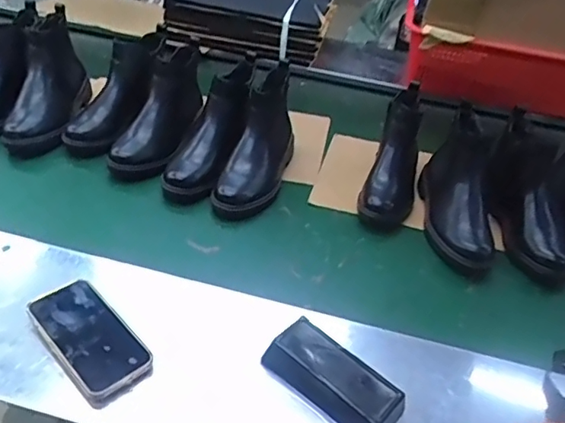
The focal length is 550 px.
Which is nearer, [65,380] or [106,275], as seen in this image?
[65,380]

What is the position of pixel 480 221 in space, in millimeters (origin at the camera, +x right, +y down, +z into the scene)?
(294, 15, 820)

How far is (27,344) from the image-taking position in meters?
0.64

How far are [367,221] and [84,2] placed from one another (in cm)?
113.0

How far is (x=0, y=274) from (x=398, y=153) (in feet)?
1.98

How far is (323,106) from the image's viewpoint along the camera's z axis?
1.29 m

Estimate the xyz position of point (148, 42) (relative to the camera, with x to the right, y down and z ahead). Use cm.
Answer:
(-25.7, -32.4, 105.8)

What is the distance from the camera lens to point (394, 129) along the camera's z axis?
89.2 centimetres

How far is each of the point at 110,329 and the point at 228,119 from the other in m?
0.41

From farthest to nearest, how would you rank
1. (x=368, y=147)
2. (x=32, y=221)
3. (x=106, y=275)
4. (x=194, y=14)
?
(x=194, y=14) → (x=368, y=147) → (x=32, y=221) → (x=106, y=275)

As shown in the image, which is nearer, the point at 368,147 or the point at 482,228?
the point at 482,228

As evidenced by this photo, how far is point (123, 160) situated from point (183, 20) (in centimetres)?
47.5

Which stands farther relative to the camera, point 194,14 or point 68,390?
point 194,14

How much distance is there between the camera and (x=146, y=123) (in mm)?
931

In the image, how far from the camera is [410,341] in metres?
0.69

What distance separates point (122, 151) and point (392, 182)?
45.0cm

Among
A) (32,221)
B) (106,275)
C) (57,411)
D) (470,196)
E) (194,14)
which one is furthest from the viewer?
(194,14)

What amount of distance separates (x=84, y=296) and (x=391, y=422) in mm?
387

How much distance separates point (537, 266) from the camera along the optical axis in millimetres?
837

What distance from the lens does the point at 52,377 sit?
60.5cm

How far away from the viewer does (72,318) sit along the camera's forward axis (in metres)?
0.65

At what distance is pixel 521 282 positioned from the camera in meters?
0.84

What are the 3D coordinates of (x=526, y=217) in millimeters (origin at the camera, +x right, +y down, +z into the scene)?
(372, 10, 839)
